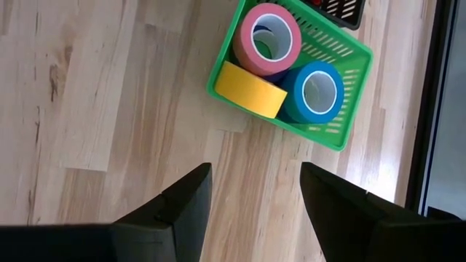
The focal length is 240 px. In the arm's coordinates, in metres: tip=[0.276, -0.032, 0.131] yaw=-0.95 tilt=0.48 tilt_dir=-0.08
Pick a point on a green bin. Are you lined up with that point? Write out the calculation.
Green bin: at (354, 86)
Spot straight below the gripper: (203, 149)
Error right in the image ≈ 0.150 m
Error up in the image ≈ 0.066 m
Image right, in the arm's axes = (cos(yaw), sin(yaw)) = (cos(-0.95), sin(-0.95)) = (0.582, -0.813)
Image up, in the arm's axes = (-sin(yaw), cos(yaw)) = (0.813, 0.582)
Move = error right × image right + error up × image up = 0.150 × (0.582, -0.813) + 0.066 × (0.813, 0.582) = (0.141, -0.084) m
Target = tip + move = (0.276, -0.032) + (0.141, -0.084) = (0.417, -0.116) m
Length of the move = √(0.141² + (-0.084)²) = 0.164 m
Lined up (within 0.02 m)? 0.164 ≥ 0.02, so no
